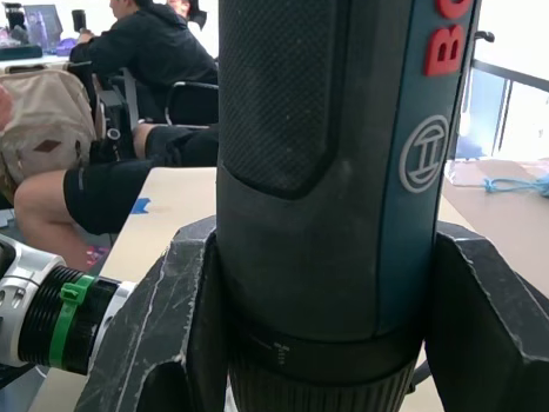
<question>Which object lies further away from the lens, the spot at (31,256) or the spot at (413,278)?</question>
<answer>spot at (31,256)</answer>
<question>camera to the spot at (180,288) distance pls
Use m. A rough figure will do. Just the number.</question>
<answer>0.07</answer>
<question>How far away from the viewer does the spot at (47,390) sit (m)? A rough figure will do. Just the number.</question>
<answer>0.31</answer>
